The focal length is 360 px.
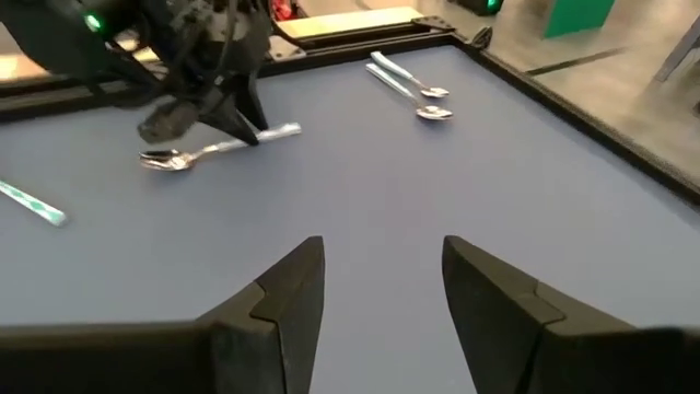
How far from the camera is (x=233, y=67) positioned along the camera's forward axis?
314mm

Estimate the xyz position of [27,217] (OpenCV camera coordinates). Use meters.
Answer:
(-0.295, 0.020, 0.326)

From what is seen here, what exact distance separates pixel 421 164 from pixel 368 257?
0.469ft

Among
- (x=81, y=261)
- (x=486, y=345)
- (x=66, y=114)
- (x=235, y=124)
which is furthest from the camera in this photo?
(x=66, y=114)

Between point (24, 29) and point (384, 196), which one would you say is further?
point (384, 196)

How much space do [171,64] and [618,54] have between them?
3381 millimetres

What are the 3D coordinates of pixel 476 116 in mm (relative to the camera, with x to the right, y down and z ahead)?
(171, -106, 479)

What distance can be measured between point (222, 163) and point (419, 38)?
0.41 m

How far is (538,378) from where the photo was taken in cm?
6.2

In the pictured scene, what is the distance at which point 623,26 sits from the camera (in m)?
3.05

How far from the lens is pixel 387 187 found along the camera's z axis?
0.38 m

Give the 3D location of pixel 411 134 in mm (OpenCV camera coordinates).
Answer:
(78, -76, 444)

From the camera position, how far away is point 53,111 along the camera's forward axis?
16.93 inches

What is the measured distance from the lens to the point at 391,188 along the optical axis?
376 millimetres

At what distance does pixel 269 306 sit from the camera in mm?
66

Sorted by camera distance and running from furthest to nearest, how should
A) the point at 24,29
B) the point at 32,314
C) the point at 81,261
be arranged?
the point at 81,261
the point at 32,314
the point at 24,29

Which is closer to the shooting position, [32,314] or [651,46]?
[32,314]

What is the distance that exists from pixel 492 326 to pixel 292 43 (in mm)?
555

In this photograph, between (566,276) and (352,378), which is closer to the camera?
(352,378)

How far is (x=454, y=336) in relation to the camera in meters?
0.27

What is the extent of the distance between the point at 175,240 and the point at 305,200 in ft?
0.40

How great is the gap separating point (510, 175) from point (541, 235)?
84 mm

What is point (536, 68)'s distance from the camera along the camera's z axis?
96.06 inches
